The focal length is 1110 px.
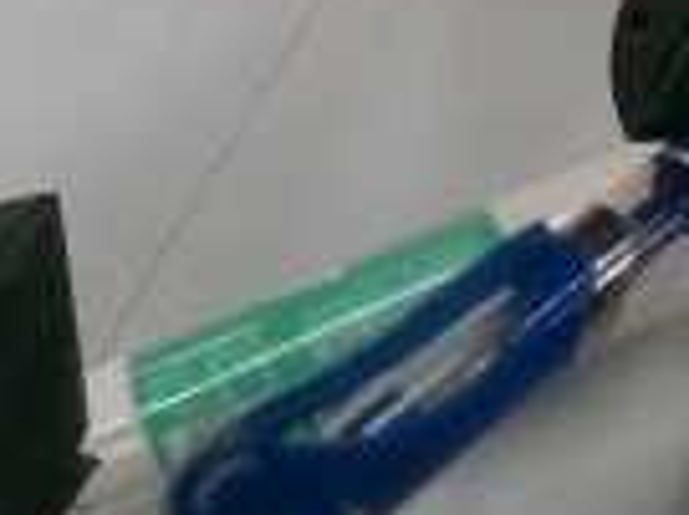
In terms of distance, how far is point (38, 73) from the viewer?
0.221m

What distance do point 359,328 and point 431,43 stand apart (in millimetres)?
73

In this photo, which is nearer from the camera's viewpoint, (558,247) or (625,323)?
(558,247)

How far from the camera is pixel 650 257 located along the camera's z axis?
0.112m

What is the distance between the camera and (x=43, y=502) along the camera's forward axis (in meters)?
0.100

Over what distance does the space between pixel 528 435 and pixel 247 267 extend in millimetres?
56

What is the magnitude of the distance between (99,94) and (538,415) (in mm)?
105

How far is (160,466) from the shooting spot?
152 mm

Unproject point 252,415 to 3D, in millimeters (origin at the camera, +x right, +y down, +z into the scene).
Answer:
(-8, 14, 99)

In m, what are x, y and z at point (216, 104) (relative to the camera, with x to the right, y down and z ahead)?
(-0.023, -0.027, 0.208)

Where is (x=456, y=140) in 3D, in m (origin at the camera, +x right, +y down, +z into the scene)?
(0.019, -0.020, 0.194)

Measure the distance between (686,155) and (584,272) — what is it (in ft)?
0.060

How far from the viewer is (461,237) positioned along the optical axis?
0.156 m

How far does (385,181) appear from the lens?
0.193m

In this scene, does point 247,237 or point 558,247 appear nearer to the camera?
point 558,247

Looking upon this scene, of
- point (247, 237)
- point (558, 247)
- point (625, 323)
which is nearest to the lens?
point (558, 247)

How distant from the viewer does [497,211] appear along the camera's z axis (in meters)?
0.158

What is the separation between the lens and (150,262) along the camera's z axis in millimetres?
195

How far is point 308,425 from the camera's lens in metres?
0.098

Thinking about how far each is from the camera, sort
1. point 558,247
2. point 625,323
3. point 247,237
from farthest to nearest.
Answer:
point 247,237 → point 625,323 → point 558,247

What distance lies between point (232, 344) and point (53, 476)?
5.4 centimetres
